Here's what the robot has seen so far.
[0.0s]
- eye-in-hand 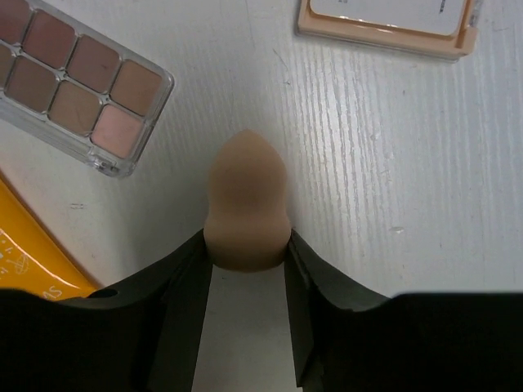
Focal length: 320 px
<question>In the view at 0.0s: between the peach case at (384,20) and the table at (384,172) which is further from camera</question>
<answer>table</answer>
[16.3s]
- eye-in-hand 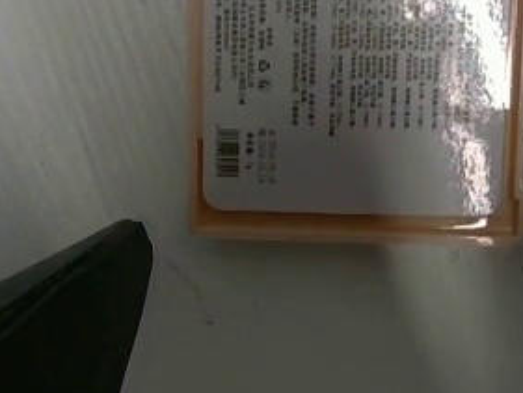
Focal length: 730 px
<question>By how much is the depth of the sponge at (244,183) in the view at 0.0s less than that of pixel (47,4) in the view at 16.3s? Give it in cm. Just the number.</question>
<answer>3.4</answer>
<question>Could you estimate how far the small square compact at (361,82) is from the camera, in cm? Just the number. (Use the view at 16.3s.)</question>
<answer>13.6</answer>
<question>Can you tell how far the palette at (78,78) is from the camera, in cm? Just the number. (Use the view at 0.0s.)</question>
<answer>13.7</answer>
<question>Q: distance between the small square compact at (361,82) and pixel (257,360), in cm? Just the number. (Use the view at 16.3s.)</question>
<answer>6.5</answer>
